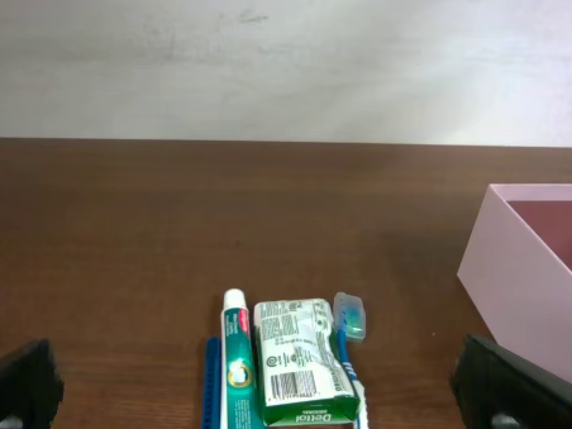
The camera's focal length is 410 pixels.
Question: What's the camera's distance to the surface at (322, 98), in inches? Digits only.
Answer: 23

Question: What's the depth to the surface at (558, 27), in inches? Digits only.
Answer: 22

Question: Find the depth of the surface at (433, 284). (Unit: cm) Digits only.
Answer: 37

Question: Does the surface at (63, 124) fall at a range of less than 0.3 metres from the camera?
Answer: No.

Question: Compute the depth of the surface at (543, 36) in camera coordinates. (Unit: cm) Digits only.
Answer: 55

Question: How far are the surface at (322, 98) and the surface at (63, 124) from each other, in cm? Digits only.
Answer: 39

